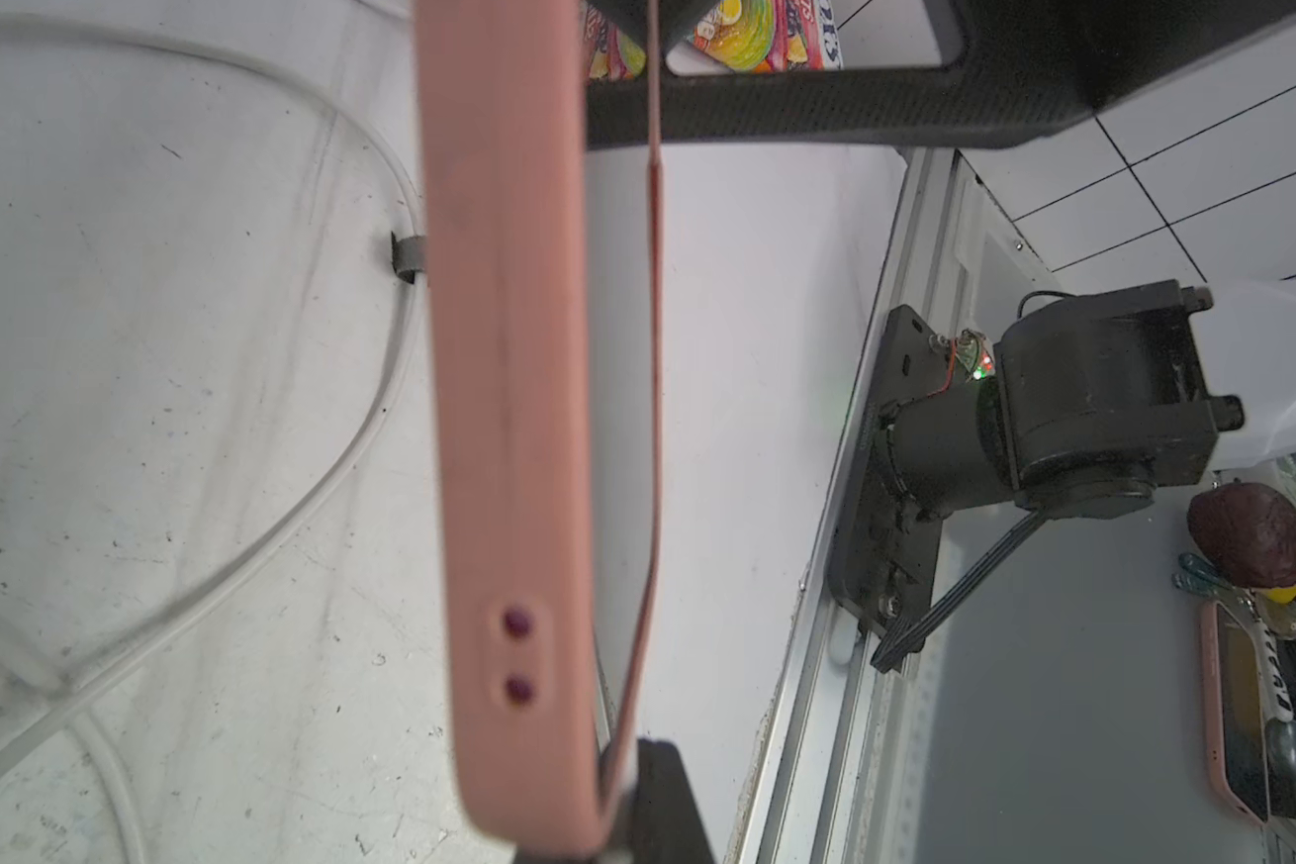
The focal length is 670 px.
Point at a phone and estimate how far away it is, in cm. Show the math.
Position in the image: (1230, 648)
Edge pixels: (1231, 610), (1238, 812)
Size in pixels = sqrt((1238 - 1231)^2 + (812 - 610)^2) = 202 px
Physical size ≈ 15.9 cm
Depth = focal length * physical size / size in pixels = 670 * 15.9 / 202 = 52.7 cm
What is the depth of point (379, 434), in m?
0.236
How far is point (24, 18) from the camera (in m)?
0.201
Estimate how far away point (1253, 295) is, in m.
0.269
